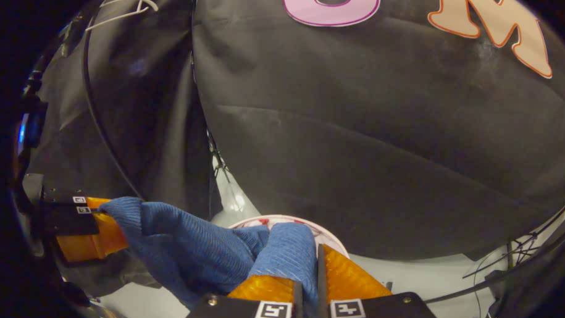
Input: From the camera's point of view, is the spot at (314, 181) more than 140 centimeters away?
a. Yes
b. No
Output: b
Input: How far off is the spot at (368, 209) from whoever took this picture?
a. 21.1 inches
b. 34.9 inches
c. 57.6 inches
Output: a
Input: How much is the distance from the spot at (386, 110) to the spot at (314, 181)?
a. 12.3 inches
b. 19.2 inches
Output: a
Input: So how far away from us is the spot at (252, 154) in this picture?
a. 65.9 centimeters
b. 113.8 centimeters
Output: a
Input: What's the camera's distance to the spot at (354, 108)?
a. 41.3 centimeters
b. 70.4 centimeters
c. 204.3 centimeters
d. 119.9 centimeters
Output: a
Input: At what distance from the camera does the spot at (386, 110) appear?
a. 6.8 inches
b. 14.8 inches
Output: b
